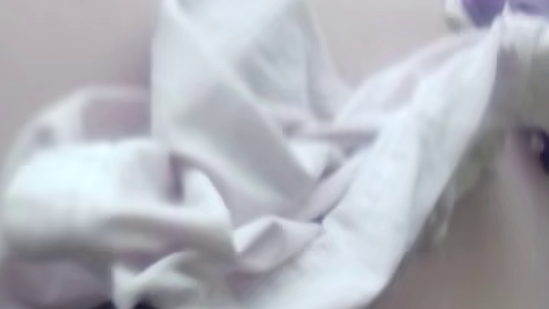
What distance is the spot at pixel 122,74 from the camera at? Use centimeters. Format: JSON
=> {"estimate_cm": 21.2}
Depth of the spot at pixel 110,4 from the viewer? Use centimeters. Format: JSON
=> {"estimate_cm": 22.6}
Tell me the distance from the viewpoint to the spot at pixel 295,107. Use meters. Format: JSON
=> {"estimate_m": 0.217}
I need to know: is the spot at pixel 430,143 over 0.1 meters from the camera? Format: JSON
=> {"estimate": true}
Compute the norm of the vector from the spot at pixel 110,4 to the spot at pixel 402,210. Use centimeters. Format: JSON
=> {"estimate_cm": 17.6}
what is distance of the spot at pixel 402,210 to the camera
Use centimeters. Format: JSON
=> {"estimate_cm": 19.0}
